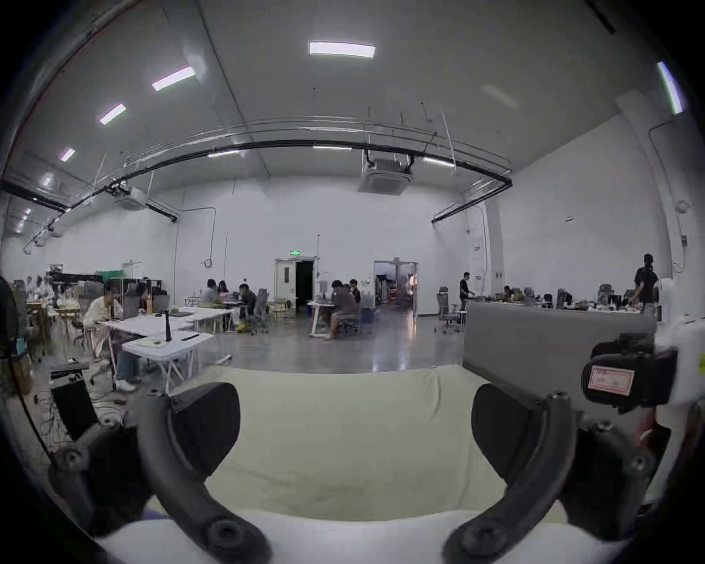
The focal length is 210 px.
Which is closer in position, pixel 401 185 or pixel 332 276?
pixel 401 185

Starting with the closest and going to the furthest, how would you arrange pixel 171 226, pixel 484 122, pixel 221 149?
pixel 221 149
pixel 484 122
pixel 171 226

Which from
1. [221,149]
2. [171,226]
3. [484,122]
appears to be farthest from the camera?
[171,226]

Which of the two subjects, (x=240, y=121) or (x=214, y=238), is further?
(x=214, y=238)

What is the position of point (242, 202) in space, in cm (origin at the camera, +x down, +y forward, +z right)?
(-301.9, 679.0, -412.1)

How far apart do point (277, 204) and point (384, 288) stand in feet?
16.713

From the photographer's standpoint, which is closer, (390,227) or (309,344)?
(309,344)

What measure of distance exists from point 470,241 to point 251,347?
847.8 centimetres

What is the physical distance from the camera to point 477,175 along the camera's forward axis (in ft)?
19.835

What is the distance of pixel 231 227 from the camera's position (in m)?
6.729

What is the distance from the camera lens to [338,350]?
11.802 feet

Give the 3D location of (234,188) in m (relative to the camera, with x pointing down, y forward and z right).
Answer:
(-3.654, 6.733, -4.592)

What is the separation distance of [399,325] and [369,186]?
13.036ft

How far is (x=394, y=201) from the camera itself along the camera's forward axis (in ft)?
24.605

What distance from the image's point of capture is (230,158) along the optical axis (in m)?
5.336

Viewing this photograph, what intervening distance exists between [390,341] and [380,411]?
3516 mm

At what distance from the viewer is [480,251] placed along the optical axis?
7176mm

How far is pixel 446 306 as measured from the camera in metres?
4.990

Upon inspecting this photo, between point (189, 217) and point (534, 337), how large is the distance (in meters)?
9.839

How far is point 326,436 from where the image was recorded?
714 mm

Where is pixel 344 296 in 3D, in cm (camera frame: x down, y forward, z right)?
(30.1, 440.4, -17.5)

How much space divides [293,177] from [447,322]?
7122 millimetres

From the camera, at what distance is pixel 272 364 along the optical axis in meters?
2.717
